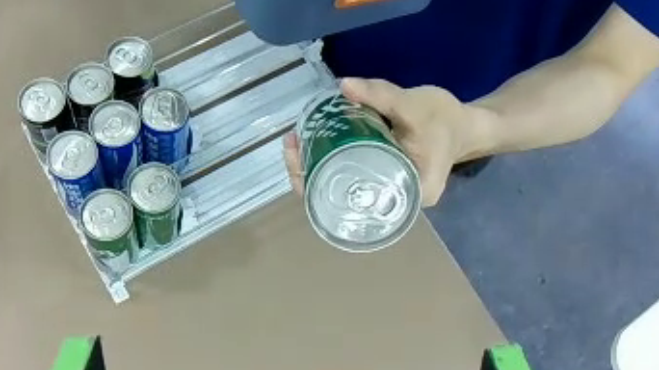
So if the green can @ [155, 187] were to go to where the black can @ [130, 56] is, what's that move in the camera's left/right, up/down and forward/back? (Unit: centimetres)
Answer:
Left: 4.1 centimetres, up: 13.8 centimetres and forward: 7.0 centimetres.
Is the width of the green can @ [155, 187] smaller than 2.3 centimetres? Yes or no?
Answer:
No.
